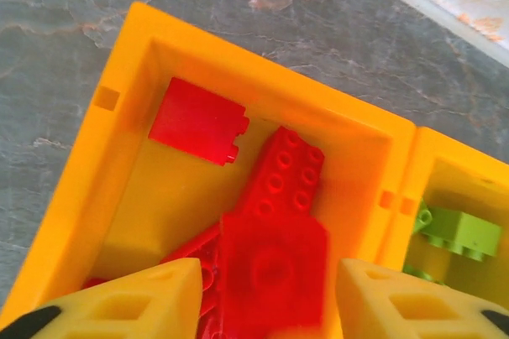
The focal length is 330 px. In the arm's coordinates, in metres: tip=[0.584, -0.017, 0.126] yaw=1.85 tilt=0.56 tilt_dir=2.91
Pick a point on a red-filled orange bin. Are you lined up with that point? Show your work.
Red-filled orange bin: at (102, 160)
Going straight down, the gripper lands at: (233, 233)
Error right in the picture ≈ -0.049 m
Error up in the picture ≈ 0.033 m
Picture right, in the arm's axes = (cos(yaw), sin(yaw)) = (cos(1.85), sin(1.85)) = (-0.276, 0.961)
Picture up, in the arm's axes = (-sin(yaw), cos(yaw)) = (-0.961, -0.276)
Move = error right × picture right + error up × picture up = -0.049 × (-0.276, 0.961) + 0.033 × (-0.961, -0.276) = (-0.018, -0.056) m
Target = tip + move = (0.584, -0.017) + (-0.018, -0.056) = (0.566, -0.073) m
Length of the move = √((-0.018)² + (-0.056)²) = 0.059 m
Lined up (within 0.02 m)? 0.059 ≥ 0.02, so no
